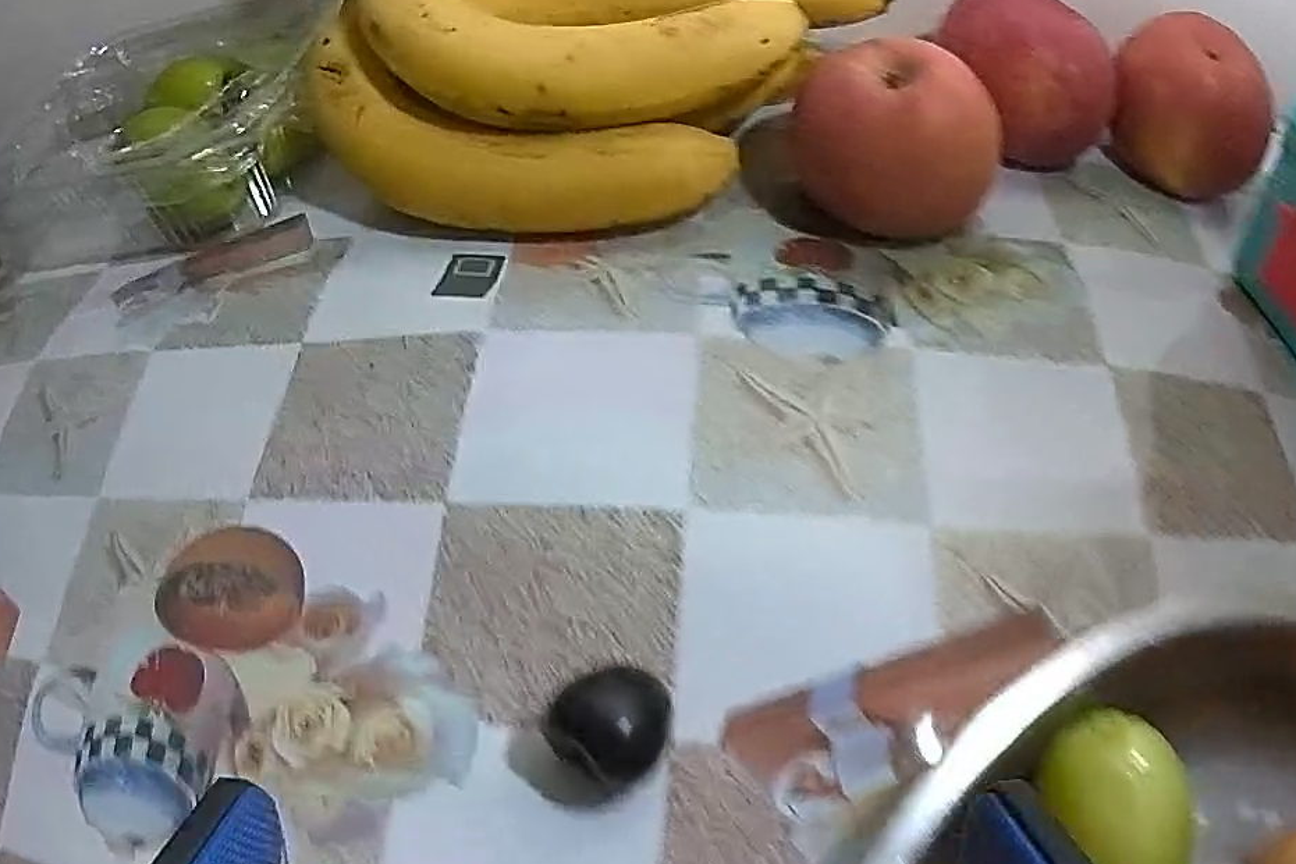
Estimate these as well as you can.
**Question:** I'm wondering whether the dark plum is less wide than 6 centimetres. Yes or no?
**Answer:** Yes

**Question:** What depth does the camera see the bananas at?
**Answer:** ~24.8 centimetres

